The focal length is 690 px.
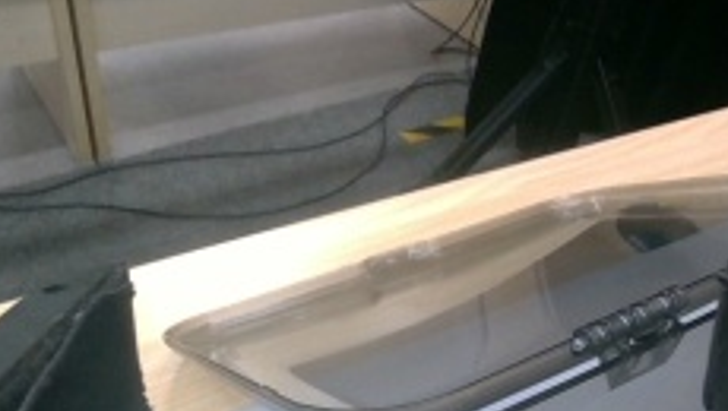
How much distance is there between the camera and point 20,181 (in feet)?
4.402

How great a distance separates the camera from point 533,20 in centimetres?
136.0

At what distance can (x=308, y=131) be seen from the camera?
1624mm

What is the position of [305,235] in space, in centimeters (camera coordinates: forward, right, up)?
(33.3, -2.9, -1.5)

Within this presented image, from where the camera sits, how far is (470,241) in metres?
0.339

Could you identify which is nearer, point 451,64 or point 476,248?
point 476,248

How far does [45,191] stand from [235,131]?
1.427 feet

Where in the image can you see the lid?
(508, 301)

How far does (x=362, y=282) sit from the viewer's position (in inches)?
12.09

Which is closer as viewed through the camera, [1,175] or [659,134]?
[659,134]

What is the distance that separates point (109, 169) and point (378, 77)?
0.777 meters

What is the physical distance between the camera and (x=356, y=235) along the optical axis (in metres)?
0.339

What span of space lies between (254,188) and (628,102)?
80.2 centimetres

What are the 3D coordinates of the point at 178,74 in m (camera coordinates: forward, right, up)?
(1.741, -0.465, 0.327)

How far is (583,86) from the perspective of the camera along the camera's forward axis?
4.672ft

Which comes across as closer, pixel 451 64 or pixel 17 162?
pixel 17 162

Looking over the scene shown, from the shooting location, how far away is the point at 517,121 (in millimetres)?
1526

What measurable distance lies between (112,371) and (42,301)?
0.012 m
